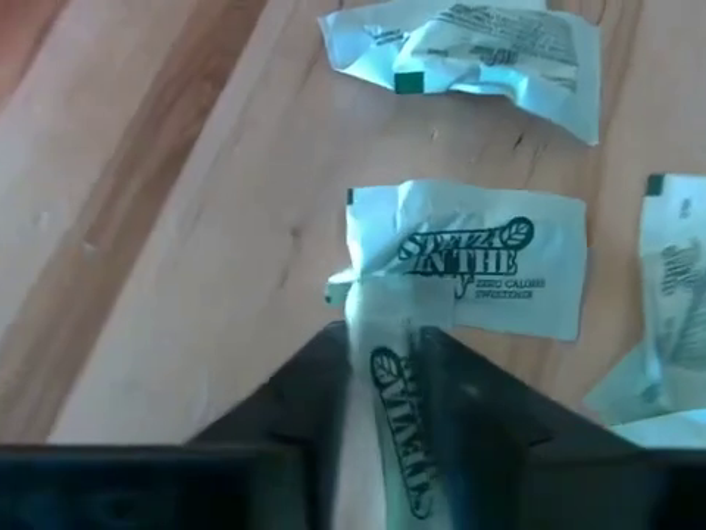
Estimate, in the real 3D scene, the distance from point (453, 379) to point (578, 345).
Approximately 2.4cm.
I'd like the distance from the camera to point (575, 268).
8.5cm from the camera.
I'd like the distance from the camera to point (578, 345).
Close to 8.5cm.
